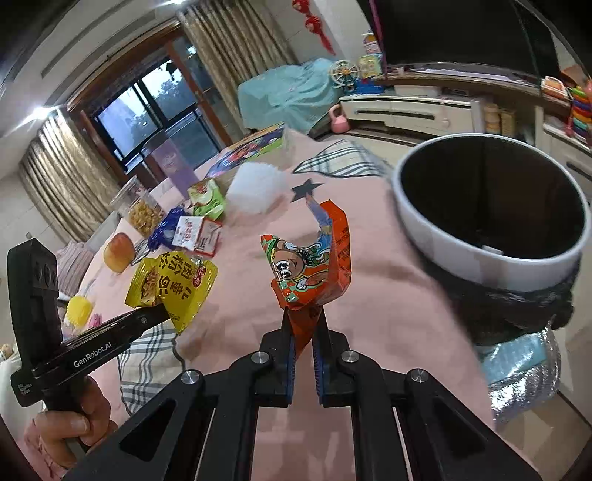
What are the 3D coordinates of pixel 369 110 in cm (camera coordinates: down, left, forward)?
(-106.3, -50.9, 138.7)

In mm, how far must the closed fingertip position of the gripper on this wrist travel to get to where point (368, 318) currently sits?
46

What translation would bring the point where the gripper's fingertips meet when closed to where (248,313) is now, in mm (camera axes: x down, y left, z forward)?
(15, 46, 62)

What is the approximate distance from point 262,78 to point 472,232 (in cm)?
250.1

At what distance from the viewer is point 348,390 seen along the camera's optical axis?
6.2 cm

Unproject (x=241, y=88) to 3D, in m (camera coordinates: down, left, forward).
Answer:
(-1.780, 0.635, 1.922)

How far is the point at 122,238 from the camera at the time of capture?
421 mm

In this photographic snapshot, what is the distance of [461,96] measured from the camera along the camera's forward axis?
0.79 metres

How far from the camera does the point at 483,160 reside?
7.70 inches

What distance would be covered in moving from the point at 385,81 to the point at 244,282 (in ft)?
5.17

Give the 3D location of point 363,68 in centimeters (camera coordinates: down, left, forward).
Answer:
(-144.4, -48.5, 129.0)

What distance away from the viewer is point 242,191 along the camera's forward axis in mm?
276

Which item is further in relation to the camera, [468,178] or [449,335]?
[468,178]

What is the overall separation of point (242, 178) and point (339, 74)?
182.3cm

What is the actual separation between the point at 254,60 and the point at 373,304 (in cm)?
293.2

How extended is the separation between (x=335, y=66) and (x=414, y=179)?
6.237 feet

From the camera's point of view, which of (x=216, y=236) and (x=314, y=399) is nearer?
(x=314, y=399)

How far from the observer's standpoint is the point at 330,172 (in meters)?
0.30

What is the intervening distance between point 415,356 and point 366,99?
1757 mm

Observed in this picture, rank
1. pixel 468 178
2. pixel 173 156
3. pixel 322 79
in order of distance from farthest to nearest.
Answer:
1. pixel 322 79
2. pixel 173 156
3. pixel 468 178

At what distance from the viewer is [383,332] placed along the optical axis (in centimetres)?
13.1

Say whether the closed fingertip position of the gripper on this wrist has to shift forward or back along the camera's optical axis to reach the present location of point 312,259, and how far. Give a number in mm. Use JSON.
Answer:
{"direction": "back", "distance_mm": 35}

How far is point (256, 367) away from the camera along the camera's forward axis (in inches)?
2.73

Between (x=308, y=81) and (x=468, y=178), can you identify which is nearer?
(x=468, y=178)

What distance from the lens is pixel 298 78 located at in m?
1.63

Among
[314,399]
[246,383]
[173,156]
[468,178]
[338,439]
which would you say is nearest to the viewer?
[246,383]

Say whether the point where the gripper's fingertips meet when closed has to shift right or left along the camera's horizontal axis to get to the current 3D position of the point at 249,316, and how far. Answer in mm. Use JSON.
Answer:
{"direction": "left", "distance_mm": 45}
